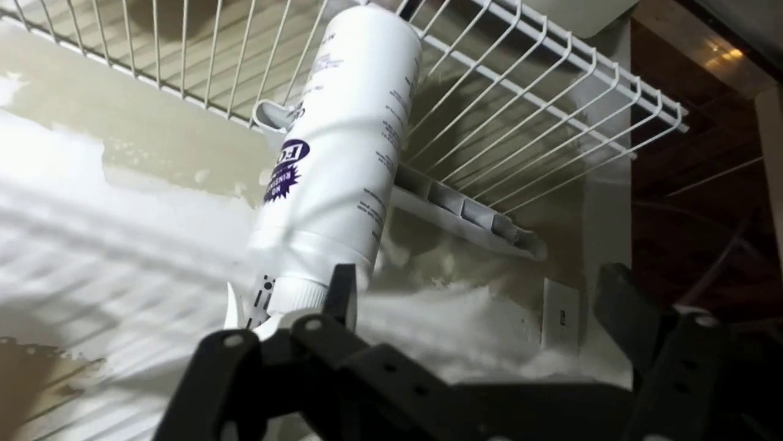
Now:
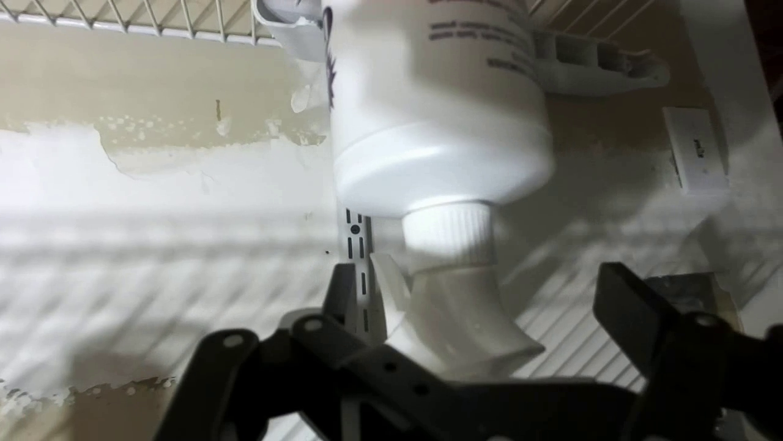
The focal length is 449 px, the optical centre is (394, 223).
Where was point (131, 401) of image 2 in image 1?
[28, 360]
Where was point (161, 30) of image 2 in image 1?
[185, 96]
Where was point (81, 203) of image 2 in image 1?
[65, 193]
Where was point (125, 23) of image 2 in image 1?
[161, 82]
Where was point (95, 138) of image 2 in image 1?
[99, 150]
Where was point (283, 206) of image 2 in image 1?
[220, 249]
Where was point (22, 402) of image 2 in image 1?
out of view
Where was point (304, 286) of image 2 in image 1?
[210, 316]
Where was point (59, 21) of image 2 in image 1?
[114, 66]
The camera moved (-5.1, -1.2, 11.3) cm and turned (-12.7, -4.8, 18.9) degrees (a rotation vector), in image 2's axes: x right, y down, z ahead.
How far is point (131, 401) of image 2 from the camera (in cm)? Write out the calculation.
Match in image 1: (28, 360)
Lens distortion: small
Without the rotation = (28, 360) rotated by (12.7, 4.8, -18.9) degrees = (147, 345)
Shift in y = 345 - 401 = -56 px
Pixels from centre = 345 - 223 = 122 px
Depth = (focal length × move down - pixels from centre × move ahead) / shift = (449 × (-1.2) - 122 × 11.3) / (-56) = (-538.8 - 1378.6) / (-56) = -1917.4 / (-56) = 34.2 cm
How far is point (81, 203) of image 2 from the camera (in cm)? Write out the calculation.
Match in image 1: (65, 193)
Lens distortion: small
Without the rotation = (65, 193) rotated by (12.7, 4.8, -18.9) degrees = (107, 196)
Shift in x = 107 - 81 = 26 px
Pixels from centre = 107 - 394 = -287 px
Depth = (focal length × move right - pixels from centre × move ahead) / shift = (449 × (-5.1) - (-287) × 11.3) / 26 = (-2289.9 - (-3243.1)) / 26 = 953.2 / 26 = 36.7 cm
